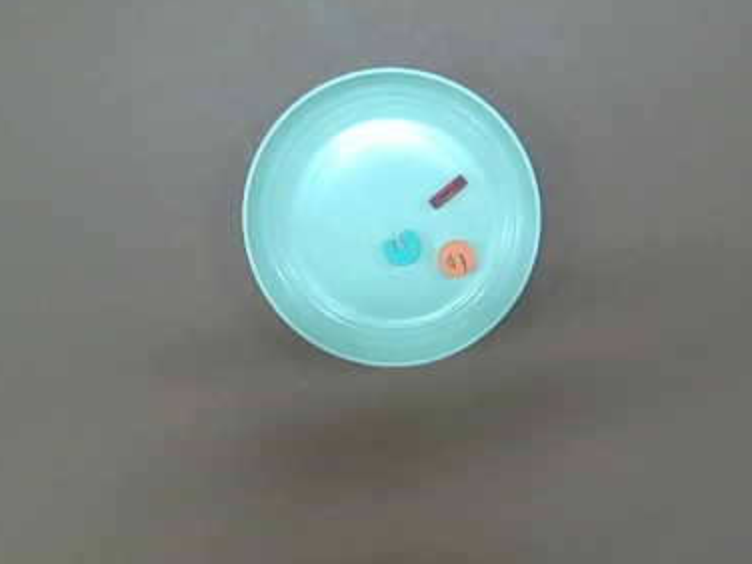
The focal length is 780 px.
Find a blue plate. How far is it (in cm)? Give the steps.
Location: (385, 277)
Edges: (243, 217), (539, 217)
Apparent size = 539 - 243 = 296 px
Physical size ≈ 19.7 cm
Depth = focal length × physical size / apparent size = 780 × 19.7 / 296 = 51.9 cm
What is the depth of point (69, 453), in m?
0.576
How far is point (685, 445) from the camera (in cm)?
58.1
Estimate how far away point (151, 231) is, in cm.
53.9
